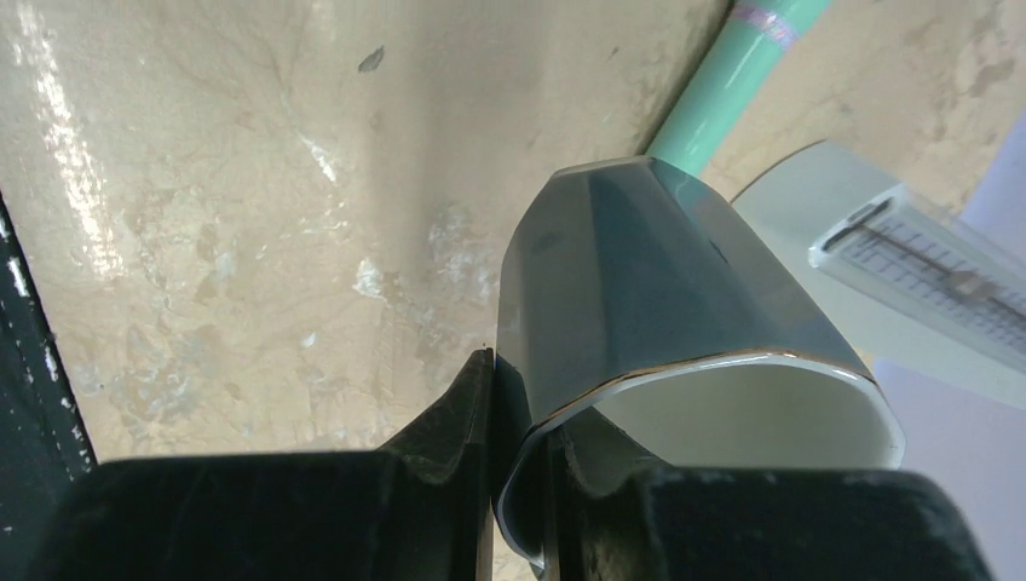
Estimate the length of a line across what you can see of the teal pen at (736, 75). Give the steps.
True size: about 3.3 cm
Opposite edges: (708, 54), (757, 91)
Size in pixels = sqrt((757 - 708)^2 + (91 - 54)^2) = 61 px
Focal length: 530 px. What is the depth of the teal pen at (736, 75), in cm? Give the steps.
Distance from the camera = focal length * true size / size in pixels = 530 * 3.3 / 61 = 28.7 cm
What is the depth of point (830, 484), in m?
0.034
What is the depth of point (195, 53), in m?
0.205
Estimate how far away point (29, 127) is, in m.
0.196
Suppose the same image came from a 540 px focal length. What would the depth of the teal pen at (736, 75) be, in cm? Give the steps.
Distance from the camera = focal length * true size / size in pixels = 540 * 3.3 / 61 = 29.2 cm
